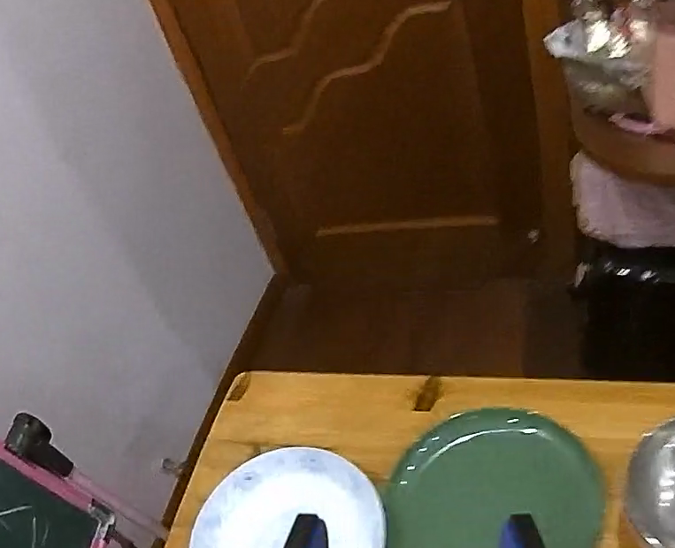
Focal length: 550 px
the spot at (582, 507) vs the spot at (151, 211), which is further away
The spot at (151, 211).
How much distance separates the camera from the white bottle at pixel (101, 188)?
Not found.
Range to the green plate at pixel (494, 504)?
About 38.7 centimeters.
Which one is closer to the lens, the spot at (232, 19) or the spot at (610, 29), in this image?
The spot at (610, 29).
